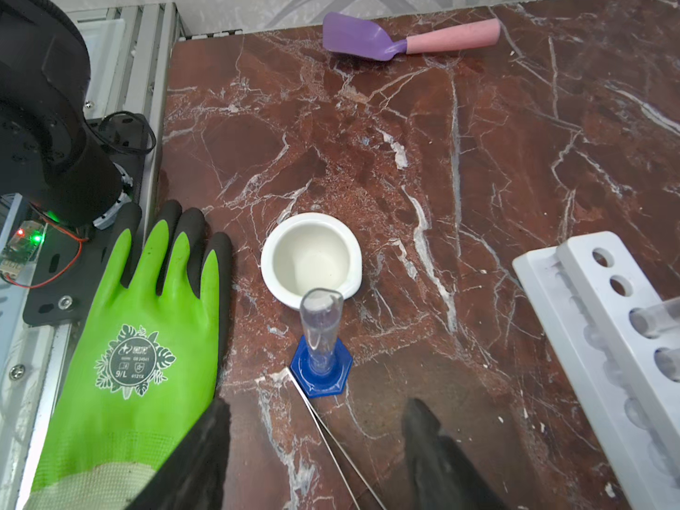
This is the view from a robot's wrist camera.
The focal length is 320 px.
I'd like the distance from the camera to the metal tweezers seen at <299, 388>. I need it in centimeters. It's roughly 20.9 cm from the lens.
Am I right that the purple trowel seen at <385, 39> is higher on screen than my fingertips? Yes.
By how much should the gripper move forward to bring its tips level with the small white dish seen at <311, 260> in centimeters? Roughly 15.5 cm.
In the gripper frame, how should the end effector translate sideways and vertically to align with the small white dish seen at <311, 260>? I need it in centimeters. You'd move 0.1 cm right and 4.6 cm down.
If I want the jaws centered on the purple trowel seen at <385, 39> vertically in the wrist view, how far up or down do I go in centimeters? Shift 11.1 cm up to line up.
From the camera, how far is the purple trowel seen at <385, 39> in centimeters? Approximately 38.2 cm.
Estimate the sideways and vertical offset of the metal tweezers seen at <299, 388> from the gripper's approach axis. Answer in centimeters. Shift 0.7 cm left and 9.3 cm down.
